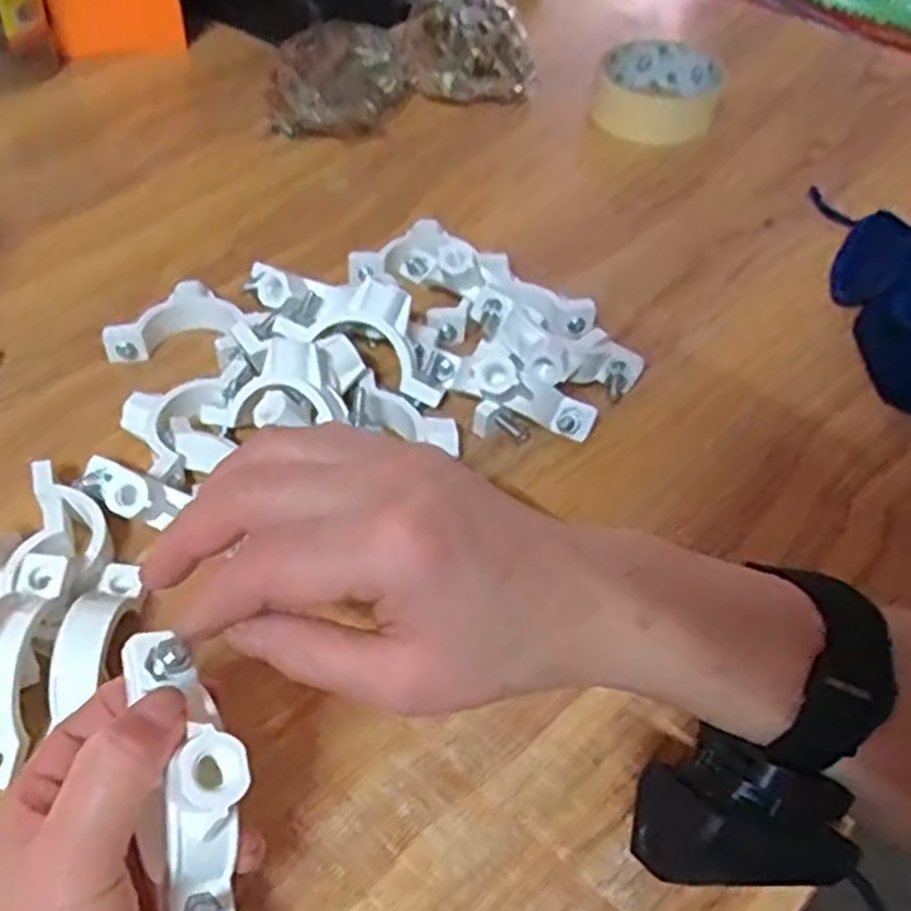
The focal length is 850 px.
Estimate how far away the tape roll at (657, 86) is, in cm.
58.5
